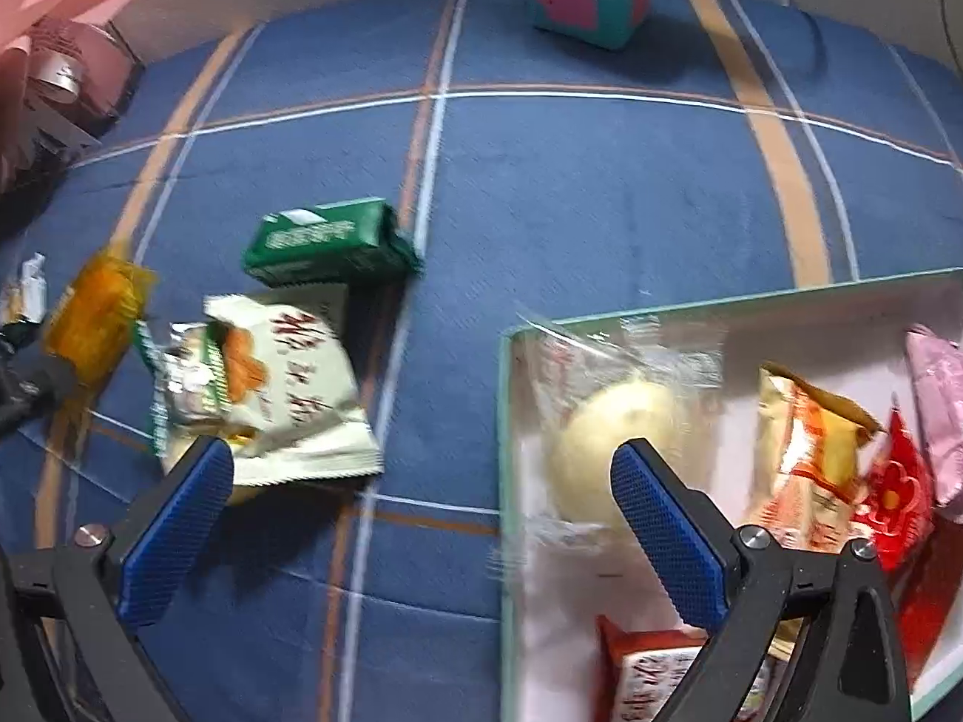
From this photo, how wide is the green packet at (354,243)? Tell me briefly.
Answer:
The green packet at (354,243): about 3.4 centimetres.
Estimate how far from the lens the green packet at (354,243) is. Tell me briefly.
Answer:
I'd estimate 17.9 centimetres.
